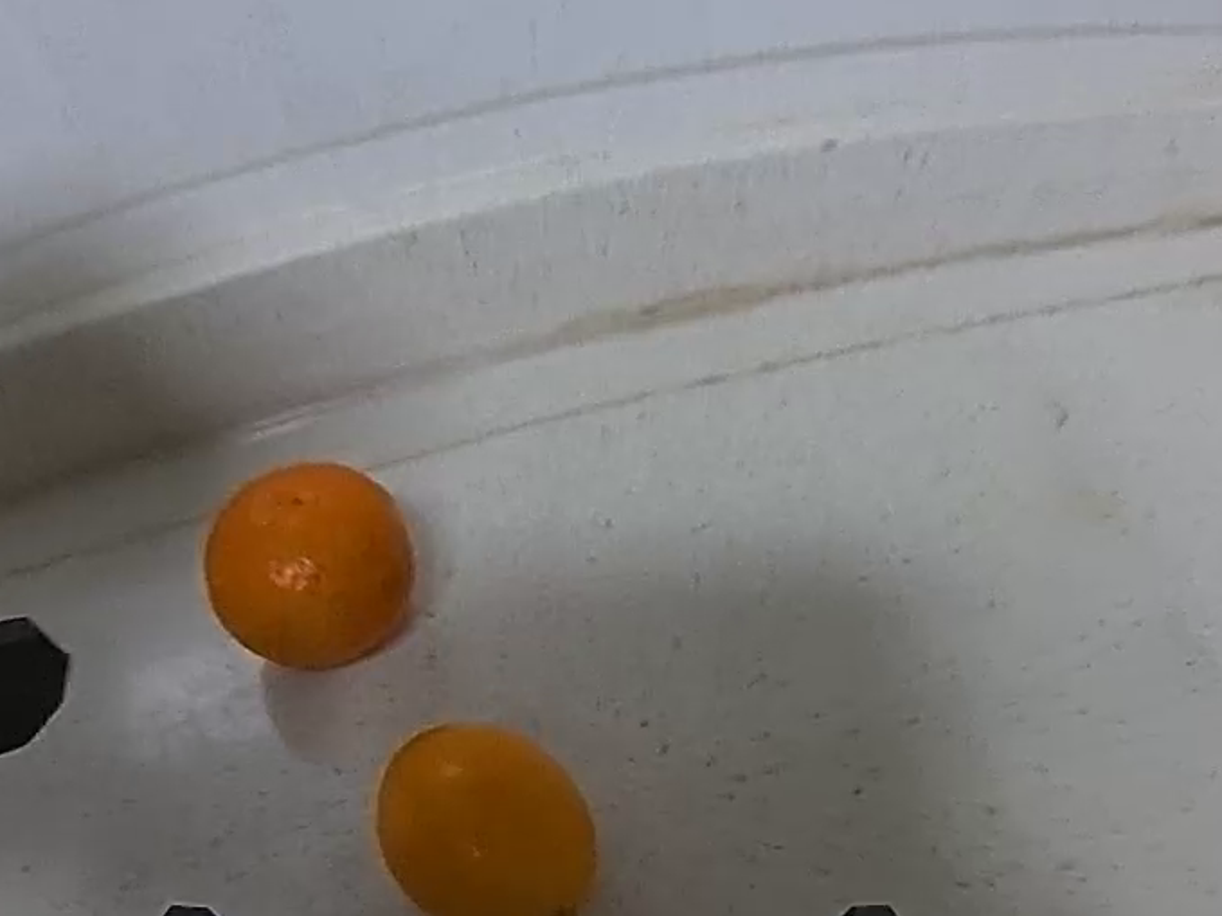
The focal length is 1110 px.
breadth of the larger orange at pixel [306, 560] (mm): 40
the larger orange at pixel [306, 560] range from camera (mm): 200
